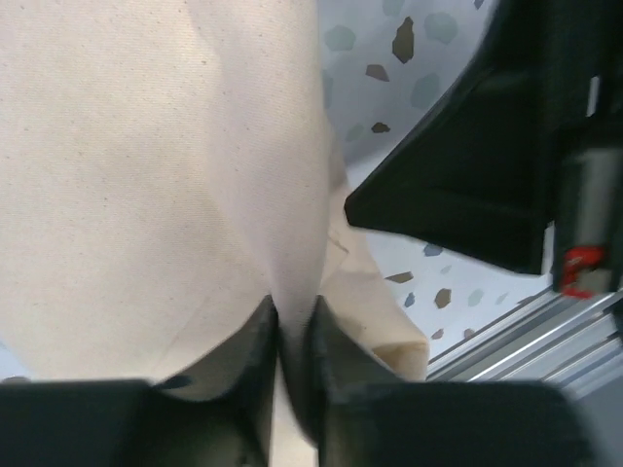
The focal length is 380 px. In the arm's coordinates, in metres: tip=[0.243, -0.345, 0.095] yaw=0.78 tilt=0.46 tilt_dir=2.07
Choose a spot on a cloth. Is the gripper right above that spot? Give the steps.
Cloth: pixel (173, 190)
Going straight down, the gripper lands at: (296, 299)
Offset right in the image ≈ -0.055 m
Offset up in the image ≈ 0.027 m
Image right, in the arm's axes = (cos(yaw), sin(yaw)) = (cos(0.78), sin(0.78)) = (0.711, 0.703)
Image up, in the arm's axes = (-sin(yaw), cos(yaw)) = (-0.703, 0.711)
Move = offset right × image right + offset up × image up = -0.055 × (0.711, 0.703) + 0.027 × (-0.703, 0.711) = (-0.058, -0.019) m
Target = tip + move = (0.243, -0.345) + (-0.058, -0.019) = (0.185, -0.364) m
Length of the move = √((-0.058)² + (-0.019)²) = 0.061 m
Lined up (within 0.02 m)? 0.061 ≥ 0.02, so no
